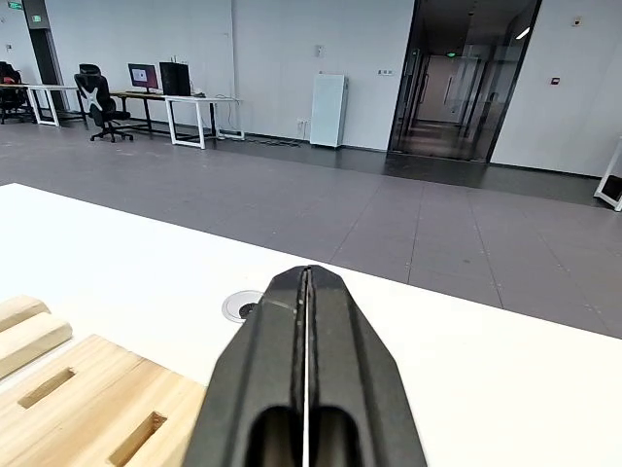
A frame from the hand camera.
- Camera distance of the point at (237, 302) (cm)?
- 33.8cm
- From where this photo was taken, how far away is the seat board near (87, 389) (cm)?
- 20.4cm
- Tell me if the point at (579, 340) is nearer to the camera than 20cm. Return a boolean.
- false
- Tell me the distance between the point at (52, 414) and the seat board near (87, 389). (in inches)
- 0.9in
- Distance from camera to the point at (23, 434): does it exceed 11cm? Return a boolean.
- true
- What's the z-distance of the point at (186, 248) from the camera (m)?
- 0.438m
